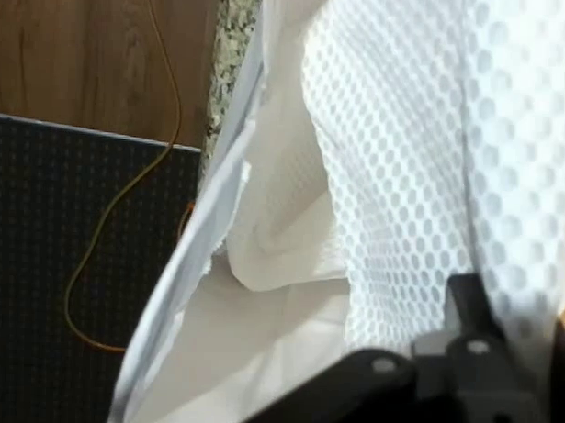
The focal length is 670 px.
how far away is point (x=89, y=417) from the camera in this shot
I'd estimate 151 cm.
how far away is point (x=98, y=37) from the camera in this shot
I'd estimate 141 cm.
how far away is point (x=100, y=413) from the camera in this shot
I'd estimate 151 cm.
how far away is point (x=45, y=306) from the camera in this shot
I'd estimate 144 cm.
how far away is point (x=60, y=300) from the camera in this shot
I'd estimate 144 cm.
